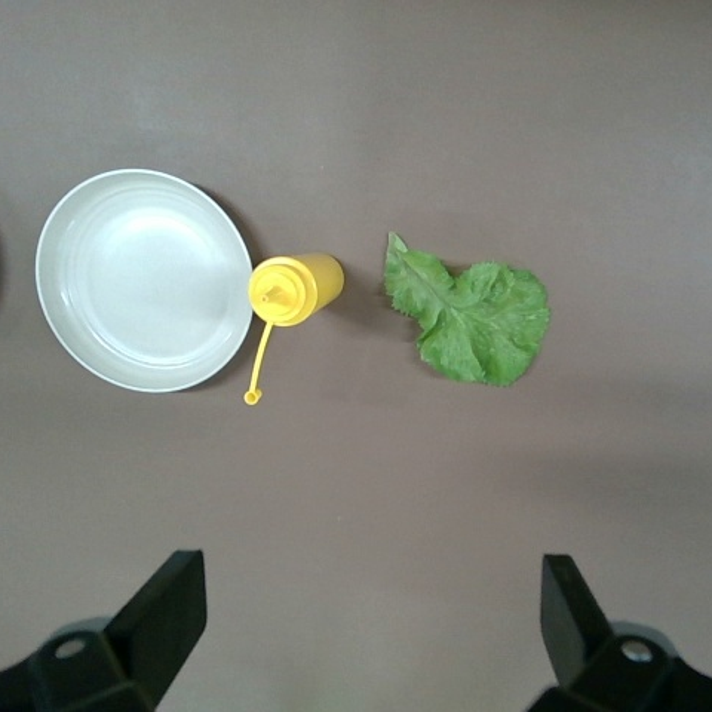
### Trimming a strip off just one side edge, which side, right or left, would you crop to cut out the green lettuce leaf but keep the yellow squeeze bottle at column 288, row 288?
right

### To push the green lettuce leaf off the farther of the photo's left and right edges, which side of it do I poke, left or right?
right

